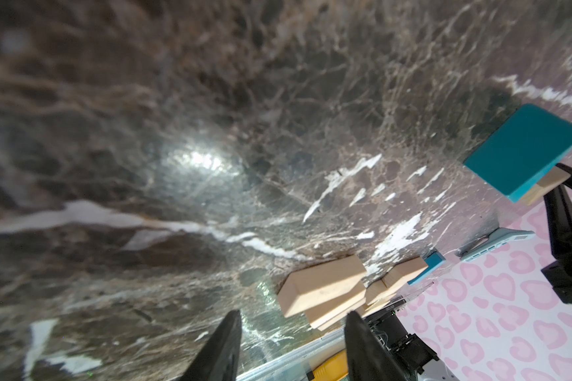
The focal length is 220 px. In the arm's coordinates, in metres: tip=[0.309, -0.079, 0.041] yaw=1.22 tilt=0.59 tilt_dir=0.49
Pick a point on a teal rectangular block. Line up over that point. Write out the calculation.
Teal rectangular block: pixel (535, 138)
Spot straight below the gripper: (267, 262)
Offset right in the picture ~ 0.148 m
Offset up in the picture ~ 0.036 m
Picture right, in the arm's axes = (cos(yaw), sin(yaw)) = (cos(1.22), sin(1.22)) = (0.344, 0.939)
Picture up, in the arm's axes = (-sin(yaw), cos(yaw)) = (-0.939, 0.344)
Move = offset right * picture right + offset up * picture up = 0.148 * (0.344, 0.939) + 0.036 * (-0.939, 0.344) = (0.017, 0.151) m
Target = tip + move = (0.309, -0.079) + (0.017, 0.151) = (0.326, 0.072) m
Length of the move = sqrt(0.017**2 + 0.151**2) = 0.152 m
Lined up to begin with (within 0.02 m)? 0.152 >= 0.02, so no
